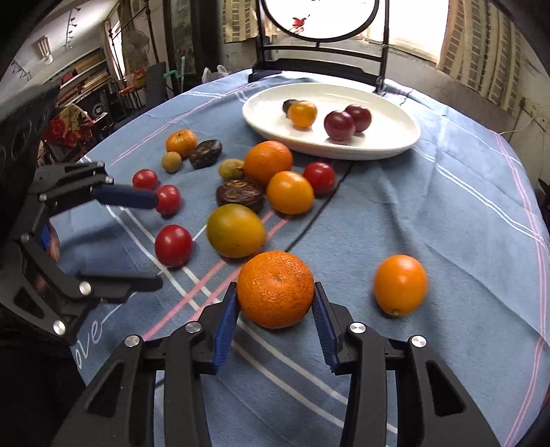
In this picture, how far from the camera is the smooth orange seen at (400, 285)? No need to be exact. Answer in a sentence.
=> The range from the camera to the smooth orange seen at (400, 285) is 10 cm.
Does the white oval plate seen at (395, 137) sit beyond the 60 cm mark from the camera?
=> Nope
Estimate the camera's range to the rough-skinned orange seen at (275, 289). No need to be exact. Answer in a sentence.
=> From the viewpoint of this photo, the rough-skinned orange seen at (275, 289) is 10 cm away.
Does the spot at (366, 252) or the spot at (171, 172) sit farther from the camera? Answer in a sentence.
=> In terms of distance to the camera, between the spot at (366, 252) and the spot at (171, 172) the larger belongs to the spot at (171, 172).
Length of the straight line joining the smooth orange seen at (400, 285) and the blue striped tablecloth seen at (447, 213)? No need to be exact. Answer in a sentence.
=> The actual distance between the smooth orange seen at (400, 285) and the blue striped tablecloth seen at (447, 213) is close to 14 cm.
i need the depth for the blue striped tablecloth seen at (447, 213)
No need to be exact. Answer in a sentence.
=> The blue striped tablecloth seen at (447, 213) sits 17 cm from the camera.
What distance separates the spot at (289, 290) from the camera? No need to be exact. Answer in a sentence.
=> Measured from the camera, the spot at (289, 290) is 10 cm away.
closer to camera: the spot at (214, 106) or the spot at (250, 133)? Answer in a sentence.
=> When the spot at (214, 106) and the spot at (250, 133) are compared by distance to the camera, the closer is the spot at (250, 133).
